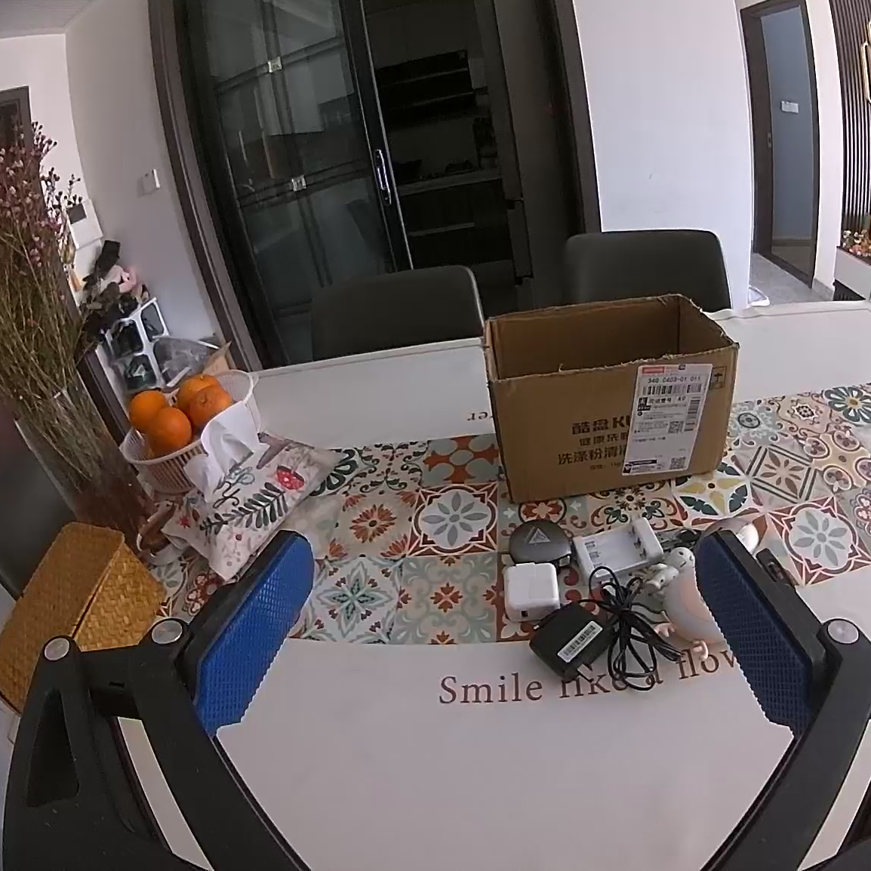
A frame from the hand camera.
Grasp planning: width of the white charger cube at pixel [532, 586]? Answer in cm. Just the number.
4
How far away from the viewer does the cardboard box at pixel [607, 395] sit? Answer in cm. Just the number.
42
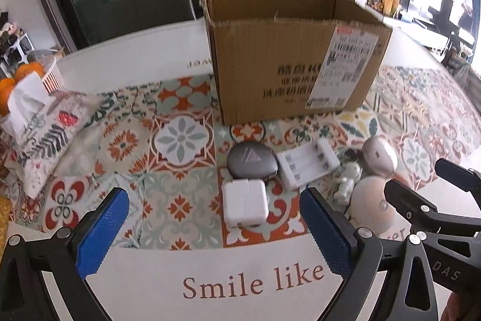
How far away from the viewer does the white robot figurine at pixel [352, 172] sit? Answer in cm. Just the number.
20
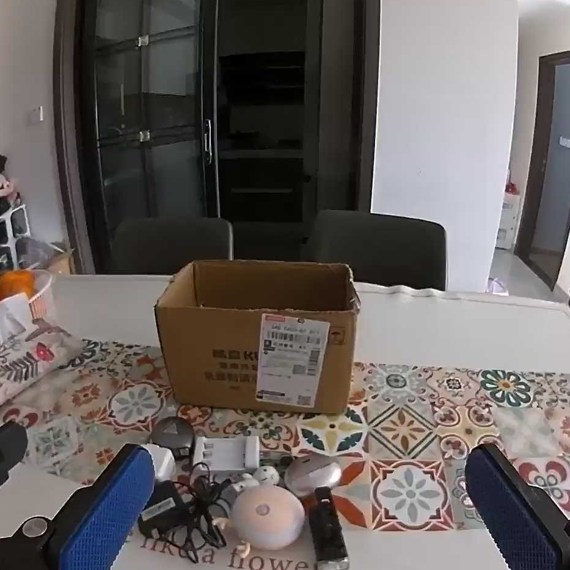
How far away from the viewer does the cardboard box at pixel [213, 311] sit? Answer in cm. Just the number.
42
